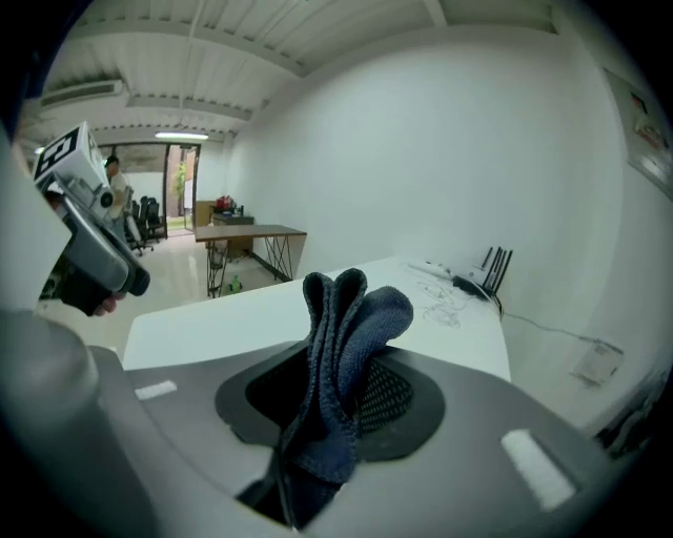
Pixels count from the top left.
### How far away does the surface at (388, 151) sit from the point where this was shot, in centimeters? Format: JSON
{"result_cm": 89.2}

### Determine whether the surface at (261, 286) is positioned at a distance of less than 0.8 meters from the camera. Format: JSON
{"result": false}

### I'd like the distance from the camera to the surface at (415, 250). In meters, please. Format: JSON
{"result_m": 0.910}

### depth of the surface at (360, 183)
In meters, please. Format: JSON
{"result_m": 1.076}

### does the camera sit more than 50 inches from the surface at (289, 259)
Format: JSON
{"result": true}

